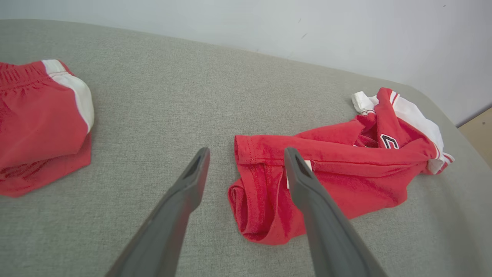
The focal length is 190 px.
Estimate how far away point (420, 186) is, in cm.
26.3
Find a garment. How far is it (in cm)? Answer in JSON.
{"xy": [368, 153], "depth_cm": 20.7}
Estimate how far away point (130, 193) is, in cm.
15.9
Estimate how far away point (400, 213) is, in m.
0.229
